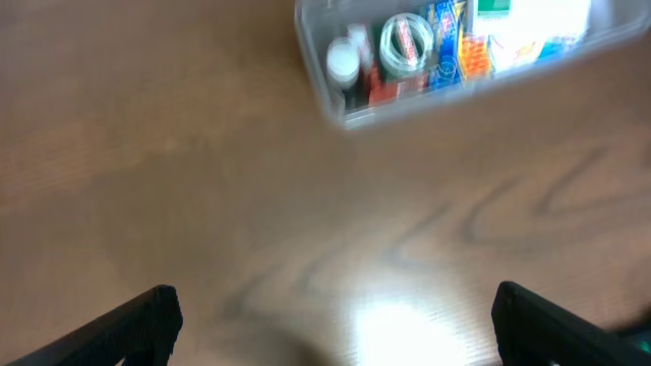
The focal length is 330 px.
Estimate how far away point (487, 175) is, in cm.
40.2
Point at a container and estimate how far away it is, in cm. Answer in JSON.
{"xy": [620, 16], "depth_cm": 37.1}
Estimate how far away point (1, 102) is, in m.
0.44
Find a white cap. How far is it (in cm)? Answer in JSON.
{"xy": [342, 61], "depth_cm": 30.0}
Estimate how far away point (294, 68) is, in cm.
42.0
